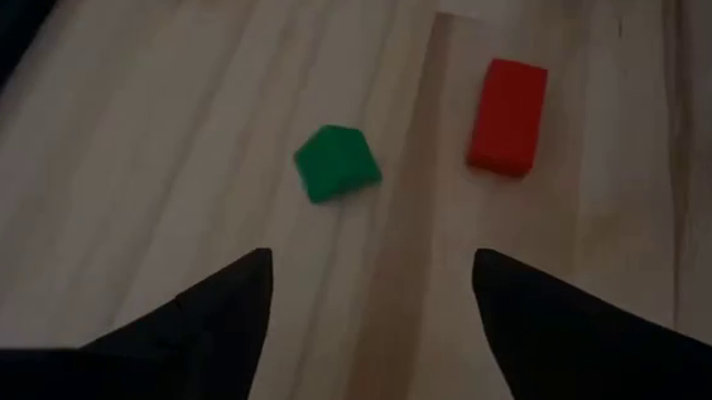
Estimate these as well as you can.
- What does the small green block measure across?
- Around 3.9 centimeters across.
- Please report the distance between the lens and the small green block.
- Its depth is about 20.6 centimeters.
